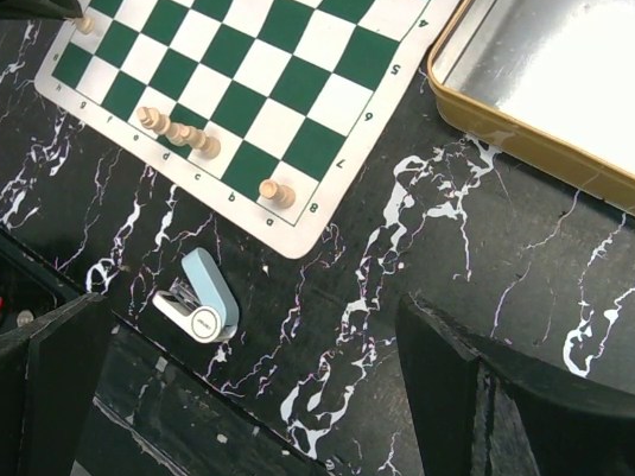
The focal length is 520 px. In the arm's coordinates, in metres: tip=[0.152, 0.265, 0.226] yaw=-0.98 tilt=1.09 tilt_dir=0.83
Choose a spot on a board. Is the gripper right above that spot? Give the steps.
Board: at (266, 44)
Spot straight below the gripper: (396, 319)
Offset right in the image ≈ -0.088 m
Offset up in the image ≈ 0.214 m
Image right, in the arm's axes = (cos(yaw), sin(yaw)) = (cos(-0.98), sin(-0.98)) = (0.557, -0.830)
Image up, in the arm's axes = (-sin(yaw), cos(yaw)) = (0.830, 0.557)
Move = offset right × image right + offset up × image up = -0.088 × (0.557, -0.830) + 0.214 × (0.830, 0.557) = (0.129, 0.192) m
Target = tip + move = (0.152, 0.265) + (0.129, 0.192) = (0.281, 0.457) m
Length of the move = √(0.129² + 0.192²) = 0.231 m
Lined up (within 0.02 m)? 0.231 ≥ 0.02, so no
